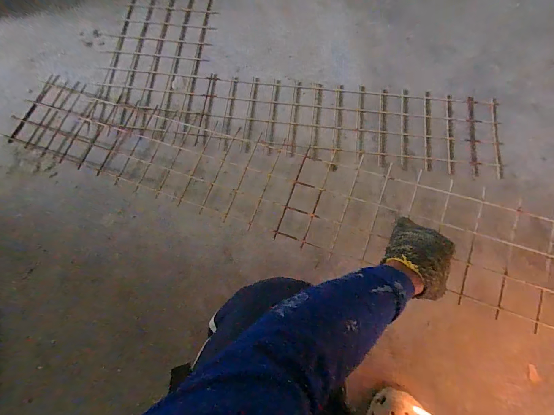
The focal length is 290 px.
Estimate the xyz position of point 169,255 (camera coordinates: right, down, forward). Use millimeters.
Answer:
(-235, 104, 622)

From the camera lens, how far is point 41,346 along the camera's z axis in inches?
22.18

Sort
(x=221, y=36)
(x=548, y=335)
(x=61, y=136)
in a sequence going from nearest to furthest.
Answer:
(x=548, y=335) → (x=61, y=136) → (x=221, y=36)

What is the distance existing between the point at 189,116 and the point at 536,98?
871mm

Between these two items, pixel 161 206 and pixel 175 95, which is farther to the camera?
pixel 175 95

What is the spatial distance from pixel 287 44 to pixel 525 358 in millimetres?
891

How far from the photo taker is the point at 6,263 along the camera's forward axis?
620 millimetres

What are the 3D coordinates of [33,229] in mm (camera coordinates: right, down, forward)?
(-578, 52, 677)

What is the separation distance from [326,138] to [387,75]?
0.819 ft

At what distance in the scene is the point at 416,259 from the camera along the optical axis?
1.356 ft

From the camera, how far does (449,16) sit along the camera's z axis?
788 millimetres

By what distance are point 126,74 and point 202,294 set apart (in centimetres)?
60.7

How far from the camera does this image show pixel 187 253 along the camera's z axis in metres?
0.618

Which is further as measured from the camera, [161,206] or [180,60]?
[180,60]

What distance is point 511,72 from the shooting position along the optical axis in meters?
0.758

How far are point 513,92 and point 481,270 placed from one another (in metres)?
0.488

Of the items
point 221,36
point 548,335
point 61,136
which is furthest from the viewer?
point 221,36

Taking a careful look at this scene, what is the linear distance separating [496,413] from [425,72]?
77.0cm

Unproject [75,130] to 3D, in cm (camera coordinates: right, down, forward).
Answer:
(-49.3, -18.7, 69.8)

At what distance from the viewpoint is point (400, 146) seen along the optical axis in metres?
0.689

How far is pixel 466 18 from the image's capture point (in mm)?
781

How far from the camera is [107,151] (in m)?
0.676

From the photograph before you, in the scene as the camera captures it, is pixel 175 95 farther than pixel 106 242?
Yes
